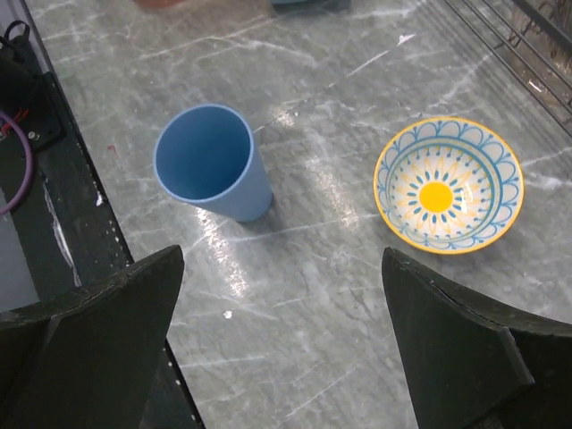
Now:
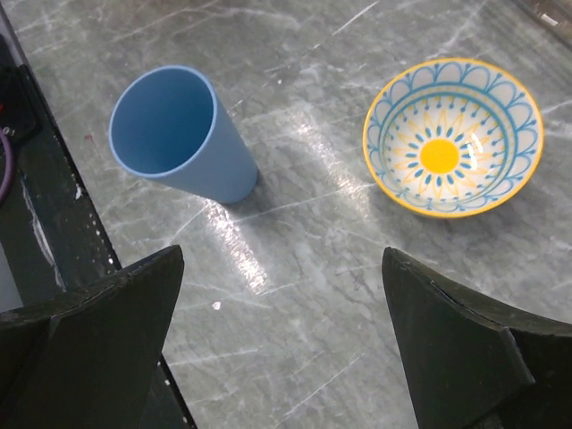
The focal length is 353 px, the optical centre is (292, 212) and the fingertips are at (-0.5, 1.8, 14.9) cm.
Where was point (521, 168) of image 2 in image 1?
[504, 216]
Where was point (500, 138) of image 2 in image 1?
[488, 188]
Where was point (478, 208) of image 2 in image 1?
[467, 248]
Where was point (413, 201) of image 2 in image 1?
[412, 237]
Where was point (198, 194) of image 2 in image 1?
[219, 213]
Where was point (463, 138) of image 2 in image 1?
[456, 183]
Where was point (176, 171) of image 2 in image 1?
[214, 199]
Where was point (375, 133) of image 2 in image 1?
[384, 175]
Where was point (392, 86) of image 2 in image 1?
[401, 136]
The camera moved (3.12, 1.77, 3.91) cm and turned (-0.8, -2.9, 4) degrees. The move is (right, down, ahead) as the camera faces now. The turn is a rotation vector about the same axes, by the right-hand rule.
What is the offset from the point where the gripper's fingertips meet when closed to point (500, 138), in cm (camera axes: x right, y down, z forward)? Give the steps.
Same point in image 1: (488, 188)
Lens distortion: small
With the camera's turn undone = (488, 188) rotated by (0.8, 2.9, -4) degrees = (510, 168)
Parallax in y = 168 - 138 = 30 px
Pixels from centre = 168 - 212 = -44 px
Depth = (focal length * move down - pixels from centre * move ahead) / parallax = (353 * 1.77 - (-44) * 3.91) / 30 = (624.81 - (-172.04)) / 30 = 796.85 / 30 = 26.6 cm
Right of the camera ≈ 15.9 cm
Down from the camera ≈ -5.6 cm
Offset = (right, down, depth) - fingertips = (15.9, -5.6, 26.6) - (-0.5, 1.8, 14.9) = (16.4, -7.4, 11.7) cm
Between the fingers? no
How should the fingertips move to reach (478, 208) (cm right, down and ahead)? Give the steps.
Same point in image 1: (467, 248)
Lens distortion: small
With the camera's turn undone = (467, 248) rotated by (0.8, 2.9, -4) degrees = (492, 231)
Parallax in y = 231 - 208 = 23 px
Pixels from centre = 231 - 212 = 19 px
Depth = (focal length * move down - pixels from centre * move ahead) / parallax = (353 * 1.77 - 19 * 3.91) / 23 = (624.81 - 74.29) / 23 = 550.52 / 23 = 23.9 cm
Right of the camera ≈ 12.7 cm
Down from the camera ≈ -0.3 cm
Offset = (right, down, depth) - fingertips = (12.7, -0.3, 23.9) - (-0.5, 1.8, 14.9) = (13.2, -2.1, 9.0) cm
Between the fingers? no
